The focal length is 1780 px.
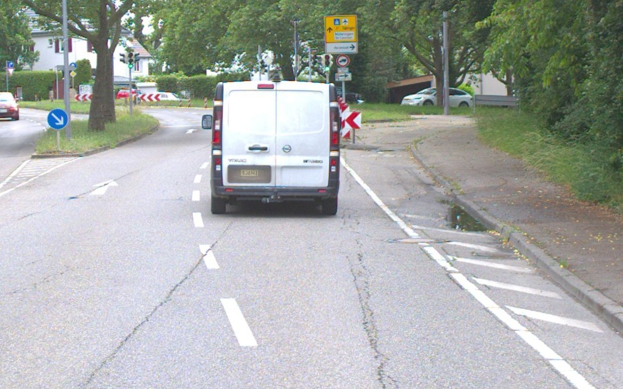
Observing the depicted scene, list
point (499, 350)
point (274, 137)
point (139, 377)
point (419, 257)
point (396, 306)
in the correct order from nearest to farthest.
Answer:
point (139, 377), point (499, 350), point (396, 306), point (419, 257), point (274, 137)

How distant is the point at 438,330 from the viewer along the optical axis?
1301 centimetres

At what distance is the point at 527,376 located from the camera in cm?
1078

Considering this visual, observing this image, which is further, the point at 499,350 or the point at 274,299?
the point at 274,299

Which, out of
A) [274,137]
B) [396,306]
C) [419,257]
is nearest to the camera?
[396,306]

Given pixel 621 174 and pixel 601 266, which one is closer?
pixel 601 266

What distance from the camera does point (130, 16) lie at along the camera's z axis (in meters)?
64.0

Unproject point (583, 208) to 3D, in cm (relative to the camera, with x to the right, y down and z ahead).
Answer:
(394, 20, 2604)

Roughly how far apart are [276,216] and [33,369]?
14.8 m

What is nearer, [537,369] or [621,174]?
[537,369]

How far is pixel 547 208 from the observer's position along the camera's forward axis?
26251 millimetres

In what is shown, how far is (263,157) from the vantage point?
2462 centimetres

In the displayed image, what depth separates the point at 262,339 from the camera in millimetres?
12301

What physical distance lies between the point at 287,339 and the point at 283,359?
40.3 inches

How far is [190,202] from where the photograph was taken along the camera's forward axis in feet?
93.4

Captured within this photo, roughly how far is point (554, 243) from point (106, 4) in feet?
148

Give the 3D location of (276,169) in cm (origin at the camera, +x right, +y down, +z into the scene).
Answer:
(-48, -34, 2462)

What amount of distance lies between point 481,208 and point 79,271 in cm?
1173

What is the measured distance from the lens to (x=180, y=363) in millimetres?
11050

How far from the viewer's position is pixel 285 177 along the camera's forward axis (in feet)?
80.3

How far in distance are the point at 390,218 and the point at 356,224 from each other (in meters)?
1.28

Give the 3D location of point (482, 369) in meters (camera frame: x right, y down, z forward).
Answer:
(1.05, 1.07, 11.04)

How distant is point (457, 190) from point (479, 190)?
1556 millimetres
